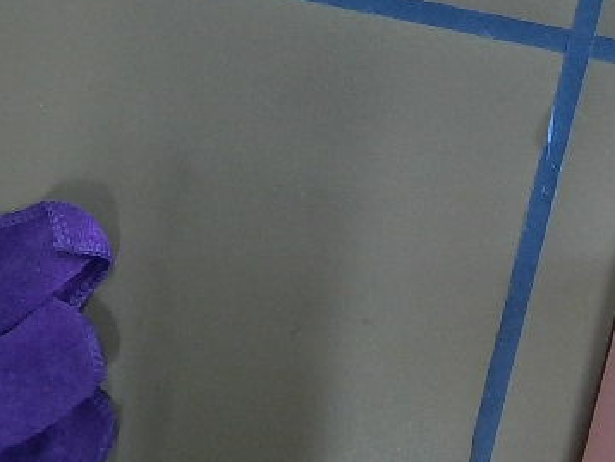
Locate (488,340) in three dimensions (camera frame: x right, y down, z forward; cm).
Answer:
(8.0, 4.8, 34.6)

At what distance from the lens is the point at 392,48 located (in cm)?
34.9

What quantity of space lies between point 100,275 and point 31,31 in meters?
0.116

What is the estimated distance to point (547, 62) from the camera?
34.1 centimetres

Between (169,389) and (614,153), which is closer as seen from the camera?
(614,153)

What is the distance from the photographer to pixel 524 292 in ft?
1.129

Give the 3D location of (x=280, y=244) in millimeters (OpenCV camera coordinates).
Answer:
(-12, 6, 357)

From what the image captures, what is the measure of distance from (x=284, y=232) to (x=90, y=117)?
0.103 metres

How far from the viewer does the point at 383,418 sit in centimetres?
35.3

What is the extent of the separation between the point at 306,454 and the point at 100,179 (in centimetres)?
15.7

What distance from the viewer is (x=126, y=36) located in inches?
14.31

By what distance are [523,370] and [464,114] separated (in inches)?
4.53

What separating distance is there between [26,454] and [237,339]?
0.354ft

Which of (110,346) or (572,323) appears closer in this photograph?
(572,323)

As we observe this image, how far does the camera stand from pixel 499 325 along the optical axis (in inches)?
13.61

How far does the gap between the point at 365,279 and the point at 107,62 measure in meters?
0.152

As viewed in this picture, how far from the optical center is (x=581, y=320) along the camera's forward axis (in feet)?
1.120

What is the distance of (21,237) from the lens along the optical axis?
359mm

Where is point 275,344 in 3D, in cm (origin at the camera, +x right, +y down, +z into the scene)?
(-1.4, 5.1, 35.8)

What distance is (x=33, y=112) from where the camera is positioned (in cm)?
37.0
